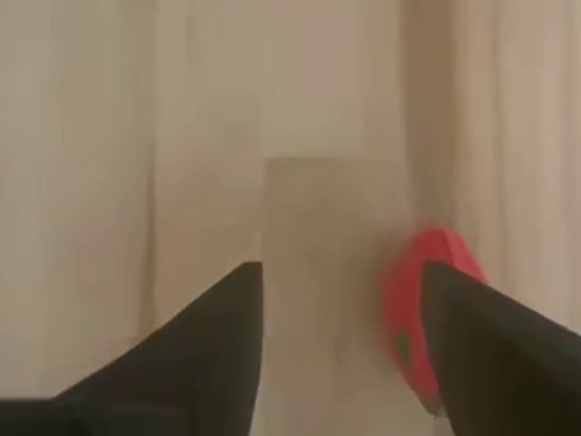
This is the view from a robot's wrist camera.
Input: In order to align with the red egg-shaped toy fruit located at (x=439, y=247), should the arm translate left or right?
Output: right
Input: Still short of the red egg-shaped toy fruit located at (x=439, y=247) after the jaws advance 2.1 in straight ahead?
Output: Yes.
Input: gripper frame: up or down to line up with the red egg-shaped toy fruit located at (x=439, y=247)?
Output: Down.
